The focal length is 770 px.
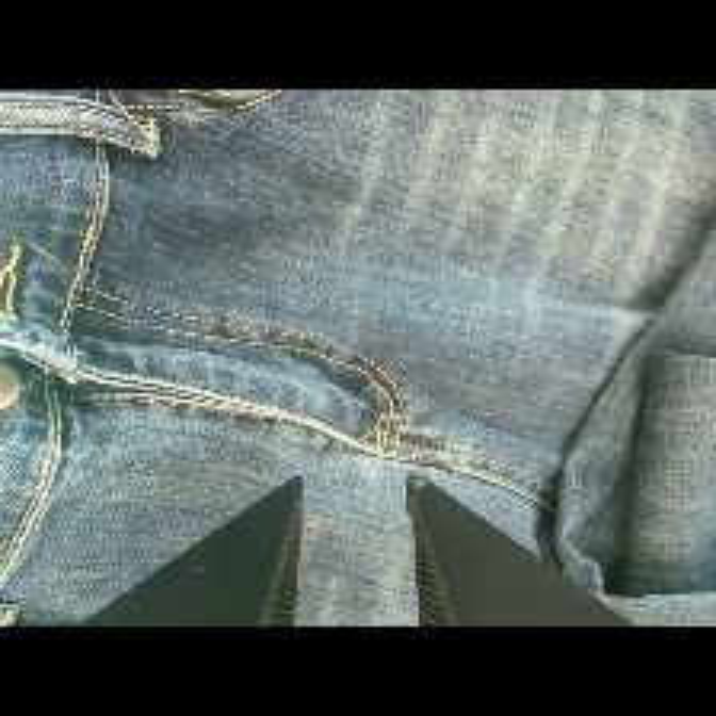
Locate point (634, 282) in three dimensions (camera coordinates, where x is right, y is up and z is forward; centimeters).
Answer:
(12.9, 3.8, 33.1)

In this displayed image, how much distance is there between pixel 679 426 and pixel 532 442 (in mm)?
65

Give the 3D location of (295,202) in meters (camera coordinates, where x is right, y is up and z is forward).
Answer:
(-0.014, 0.059, 0.268)

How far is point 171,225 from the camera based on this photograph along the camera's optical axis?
9.66 inches

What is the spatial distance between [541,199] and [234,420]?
15.5 centimetres

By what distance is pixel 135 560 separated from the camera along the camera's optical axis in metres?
0.24

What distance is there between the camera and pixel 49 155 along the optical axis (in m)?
0.22

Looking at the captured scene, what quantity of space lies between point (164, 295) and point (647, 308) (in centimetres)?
21.1

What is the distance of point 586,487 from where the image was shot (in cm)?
32.6

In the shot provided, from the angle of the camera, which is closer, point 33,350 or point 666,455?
point 33,350

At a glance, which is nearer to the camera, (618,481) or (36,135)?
(36,135)

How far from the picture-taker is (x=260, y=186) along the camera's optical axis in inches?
10.22

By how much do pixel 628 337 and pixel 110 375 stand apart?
0.22m

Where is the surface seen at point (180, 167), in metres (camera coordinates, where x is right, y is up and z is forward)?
(-0.049, 0.064, 0.243)

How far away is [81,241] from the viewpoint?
0.23 meters

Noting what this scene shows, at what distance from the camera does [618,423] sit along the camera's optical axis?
12.86 inches

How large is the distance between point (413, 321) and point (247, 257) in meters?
0.07

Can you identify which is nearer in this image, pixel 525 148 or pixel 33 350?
pixel 33 350

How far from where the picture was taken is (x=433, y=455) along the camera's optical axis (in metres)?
0.30

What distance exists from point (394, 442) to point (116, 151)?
0.14m

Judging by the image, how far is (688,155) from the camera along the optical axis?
0.33m
